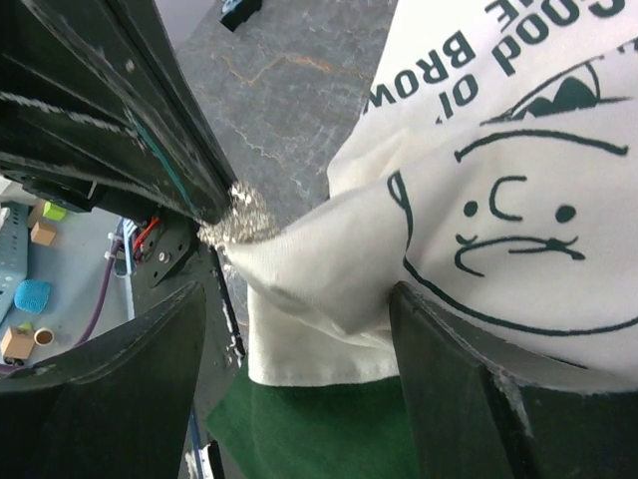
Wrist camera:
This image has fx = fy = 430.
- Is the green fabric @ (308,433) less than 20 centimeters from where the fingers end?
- yes
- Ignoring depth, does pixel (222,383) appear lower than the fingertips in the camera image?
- yes
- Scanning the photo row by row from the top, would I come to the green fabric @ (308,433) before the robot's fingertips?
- no
